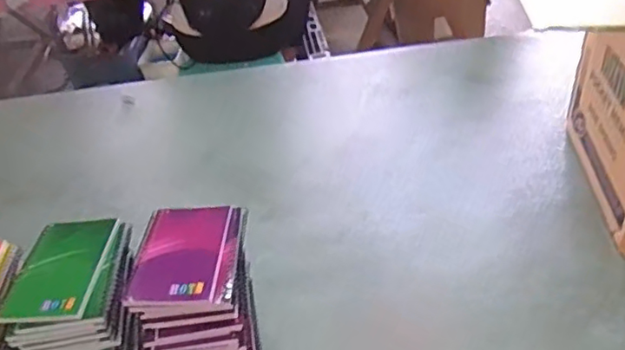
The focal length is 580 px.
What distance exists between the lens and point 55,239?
61.8 cm

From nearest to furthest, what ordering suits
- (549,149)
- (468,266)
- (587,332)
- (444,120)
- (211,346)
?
(211,346) < (587,332) < (468,266) < (549,149) < (444,120)

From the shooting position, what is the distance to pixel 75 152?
3.509 ft

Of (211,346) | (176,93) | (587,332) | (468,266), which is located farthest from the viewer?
(176,93)

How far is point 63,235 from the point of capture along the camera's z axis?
622 millimetres

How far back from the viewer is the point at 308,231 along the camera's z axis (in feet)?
2.630

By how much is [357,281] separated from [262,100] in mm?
535

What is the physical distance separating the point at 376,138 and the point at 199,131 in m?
0.333

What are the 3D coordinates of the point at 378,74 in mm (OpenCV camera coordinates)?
(132, -203, 1172)

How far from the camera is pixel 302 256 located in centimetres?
75.5

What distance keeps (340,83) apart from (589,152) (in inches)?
19.46

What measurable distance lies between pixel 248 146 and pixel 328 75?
10.12 inches

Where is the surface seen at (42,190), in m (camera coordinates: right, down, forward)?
(-0.436, 0.025, 0.943)

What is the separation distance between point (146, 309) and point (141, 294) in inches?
0.90

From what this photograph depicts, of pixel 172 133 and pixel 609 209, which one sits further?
pixel 172 133

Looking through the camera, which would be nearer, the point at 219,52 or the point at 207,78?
the point at 207,78

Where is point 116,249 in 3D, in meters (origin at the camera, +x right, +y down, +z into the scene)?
(-0.200, 0.077, 0.596)

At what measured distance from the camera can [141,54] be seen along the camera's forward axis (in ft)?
8.110

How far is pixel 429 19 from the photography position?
2.503 meters

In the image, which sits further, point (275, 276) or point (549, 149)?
point (549, 149)

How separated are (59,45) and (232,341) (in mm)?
2184

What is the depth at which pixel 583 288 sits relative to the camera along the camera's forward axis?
0.666m

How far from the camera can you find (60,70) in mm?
2458
